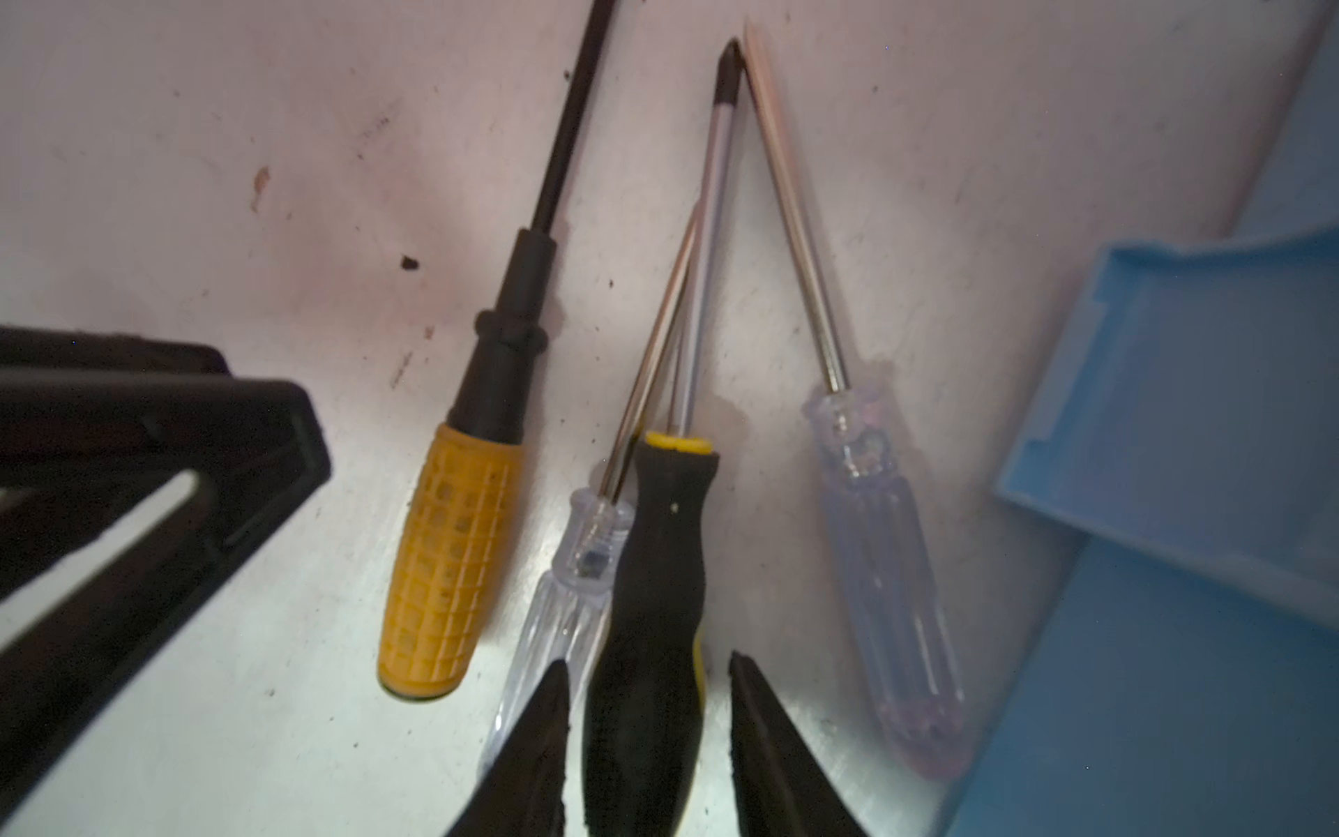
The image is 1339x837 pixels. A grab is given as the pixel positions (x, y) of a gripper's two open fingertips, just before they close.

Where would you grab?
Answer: [[423, 372], [587, 423]]

